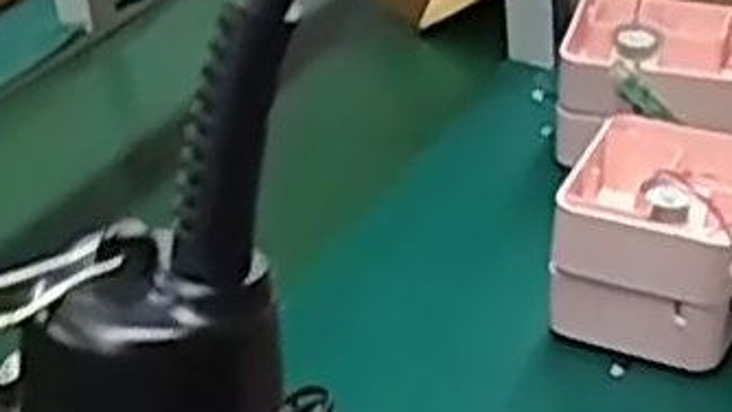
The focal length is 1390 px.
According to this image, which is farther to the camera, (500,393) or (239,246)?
(500,393)

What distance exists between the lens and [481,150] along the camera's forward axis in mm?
982

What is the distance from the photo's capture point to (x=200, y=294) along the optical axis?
0.645 feet

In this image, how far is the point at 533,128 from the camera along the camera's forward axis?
98.3 cm

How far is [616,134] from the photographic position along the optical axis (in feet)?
2.614

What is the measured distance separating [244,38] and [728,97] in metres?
0.745

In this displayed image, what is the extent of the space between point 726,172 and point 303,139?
1.743 ft

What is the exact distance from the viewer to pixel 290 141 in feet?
4.130

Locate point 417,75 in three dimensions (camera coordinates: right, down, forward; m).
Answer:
(0.045, -0.113, 1.207)

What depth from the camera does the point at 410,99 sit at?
121.8 centimetres

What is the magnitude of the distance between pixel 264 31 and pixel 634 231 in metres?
0.538

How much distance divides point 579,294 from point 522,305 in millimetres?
70

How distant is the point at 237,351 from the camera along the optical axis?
201 mm

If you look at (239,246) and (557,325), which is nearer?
(239,246)

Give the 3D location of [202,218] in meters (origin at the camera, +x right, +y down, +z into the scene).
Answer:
(-0.023, 0.002, 0.194)

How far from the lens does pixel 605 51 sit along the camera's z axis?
906 millimetres

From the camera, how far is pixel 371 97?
1223mm

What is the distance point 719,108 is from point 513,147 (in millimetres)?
155

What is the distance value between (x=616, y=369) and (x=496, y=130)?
11.98 inches

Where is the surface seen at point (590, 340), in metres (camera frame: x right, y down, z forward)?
(0.122, 0.073, 0.753)

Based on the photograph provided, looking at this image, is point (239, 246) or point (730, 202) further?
point (730, 202)
